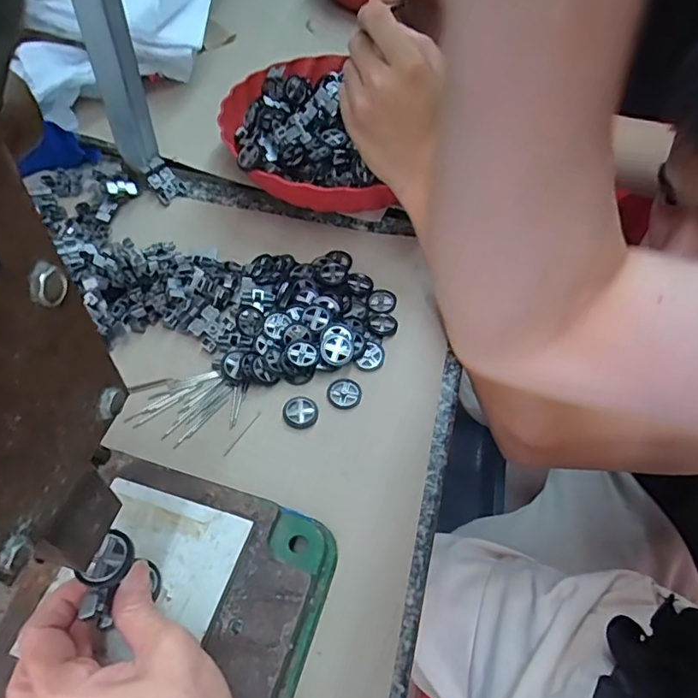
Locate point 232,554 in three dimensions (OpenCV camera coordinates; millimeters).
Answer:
(-68, 120, 308)

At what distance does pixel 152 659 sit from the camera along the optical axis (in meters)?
0.23

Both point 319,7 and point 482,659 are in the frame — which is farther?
point 319,7

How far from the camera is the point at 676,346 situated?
0.24 m

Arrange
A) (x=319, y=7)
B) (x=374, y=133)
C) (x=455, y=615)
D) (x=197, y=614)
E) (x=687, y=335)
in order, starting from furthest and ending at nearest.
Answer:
1. (x=319, y=7)
2. (x=455, y=615)
3. (x=374, y=133)
4. (x=197, y=614)
5. (x=687, y=335)

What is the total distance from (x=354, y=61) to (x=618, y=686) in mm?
473

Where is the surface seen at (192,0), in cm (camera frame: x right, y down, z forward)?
(-16.8, -37.2, 61.8)

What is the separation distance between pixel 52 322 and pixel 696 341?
24.4 centimetres

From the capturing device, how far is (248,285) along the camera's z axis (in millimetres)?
494

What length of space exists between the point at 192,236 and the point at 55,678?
0.44 metres

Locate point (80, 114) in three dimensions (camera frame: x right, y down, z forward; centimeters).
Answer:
(-31.6, -27.4, 66.4)

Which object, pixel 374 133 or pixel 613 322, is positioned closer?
pixel 613 322

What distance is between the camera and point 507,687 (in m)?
0.43

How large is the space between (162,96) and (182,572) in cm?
61.7

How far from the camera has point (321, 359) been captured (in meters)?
0.45

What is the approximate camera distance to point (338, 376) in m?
0.45

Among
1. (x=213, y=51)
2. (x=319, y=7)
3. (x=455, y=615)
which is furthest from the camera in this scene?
(x=319, y=7)

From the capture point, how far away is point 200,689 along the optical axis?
0.743 ft

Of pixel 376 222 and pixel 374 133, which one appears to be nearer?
pixel 374 133

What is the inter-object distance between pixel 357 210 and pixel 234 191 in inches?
5.72

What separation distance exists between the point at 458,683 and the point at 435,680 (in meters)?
0.02

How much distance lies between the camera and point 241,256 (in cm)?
55.8

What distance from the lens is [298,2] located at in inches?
31.50
